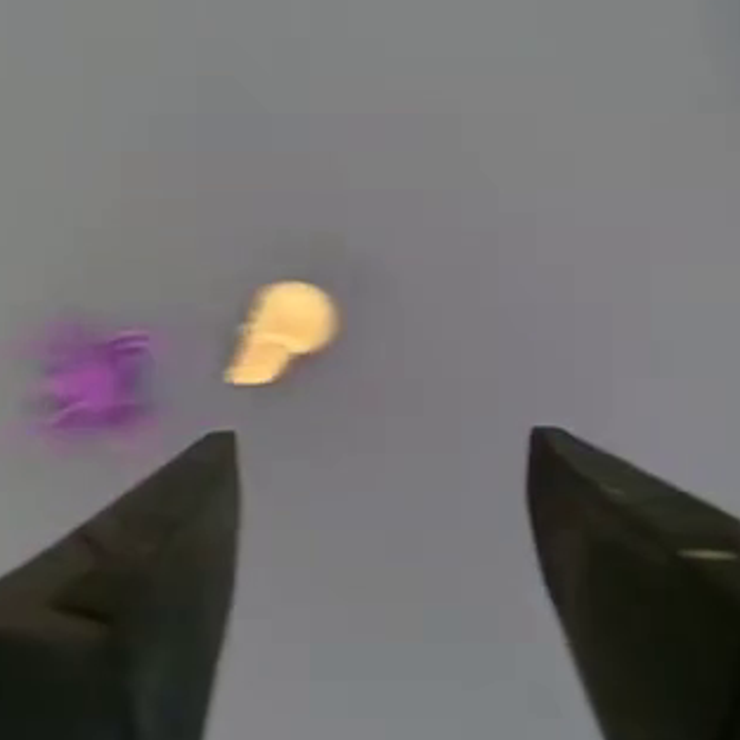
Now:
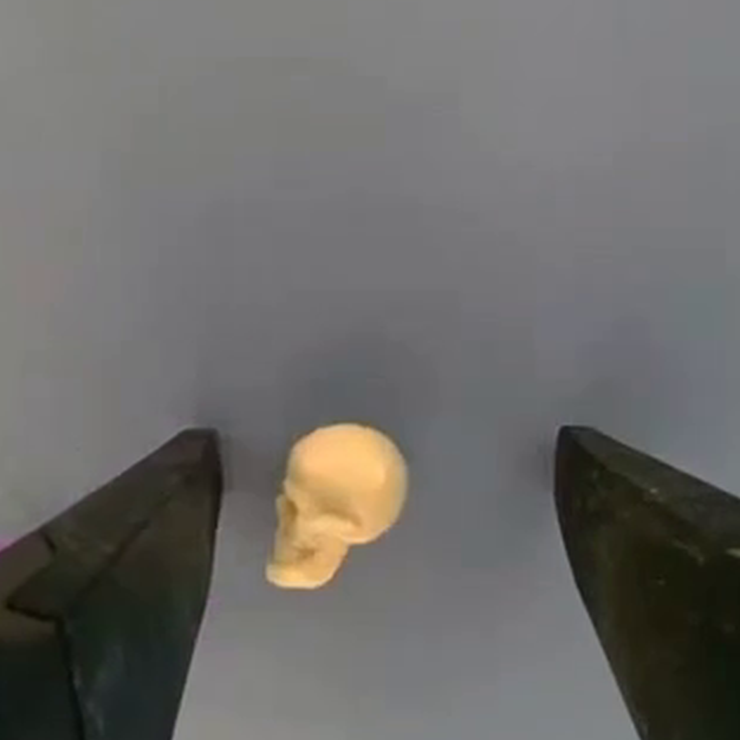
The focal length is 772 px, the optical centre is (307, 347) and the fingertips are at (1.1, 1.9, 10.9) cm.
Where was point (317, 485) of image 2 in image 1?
[269, 316]
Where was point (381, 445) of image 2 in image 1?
[322, 297]
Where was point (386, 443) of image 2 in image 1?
[325, 296]
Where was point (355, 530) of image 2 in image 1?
[297, 342]
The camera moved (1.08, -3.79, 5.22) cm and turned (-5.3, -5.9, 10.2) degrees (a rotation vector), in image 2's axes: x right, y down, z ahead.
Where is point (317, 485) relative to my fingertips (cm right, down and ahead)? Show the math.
Match in image 1: (269, 316)
Lens distortion: small
Corrected for the turn = (269, 316) rotated by (5.3, 5.9, -10.2) degrees = (337, 245)
Disparity in y = 245 - 485 = -240 px
Pixels from centre = 245 - 347 = -102 px
Depth = (focal length * move down - pixels from centre * move ahead) / disparity = (772 * (-3.79) - (-102) * 5.22) / (-240) = (-2925.88 - (-532.44)) / (-240) = -2393.44 / (-240) = 10.0 cm
Right of the camera = (x - centre x) * depth / focal length = (317 - 307) * 10.0 / 772 = 0.1 cm
Down from the camera = (y - centre y) * depth / focal length = (485 - 347) * 10.0 / 772 = 1.8 cm
Offset = (right, down, depth) - fingertips = (0.1, 1.8, 10.0) - (1.1, 1.9, 10.9) = (-1.0, -0.1, -0.9) cm
Between the fingers? yes
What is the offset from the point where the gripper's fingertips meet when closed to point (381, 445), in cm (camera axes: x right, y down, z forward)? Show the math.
Match in image 1: (322, 297)
Lens distortion: small
Corrected for the turn = (322, 297) rotated by (5.3, 5.9, -10.2) degrees = (386, 215)
Disparity in y = 215 - 445 = -230 px
Pixels from centre = 215 - 347 = -132 px
Depth = (focal length * move down - pixels from centre * move ahead) / disparity = (772 * (-3.79) - (-132) * 5.22) / (-230) = (-2925.88 - (-689.04)) / (-230) = -2236.84 / (-230) = 9.7 cm
Right of the camera = (x - centre x) * depth / focal length = (381 - 307) * 9.7 / 772 = 0.9 cm
Down from the camera = (y - centre y) * depth / focal length = (445 - 347) * 9.7 / 772 = 1.2 cm
Offset = (right, down, depth) - fingertips = (0.9, 1.2, 9.7) - (1.1, 1.9, 10.9) = (-0.2, -0.7, -1.2) cm
Between the fingers? yes
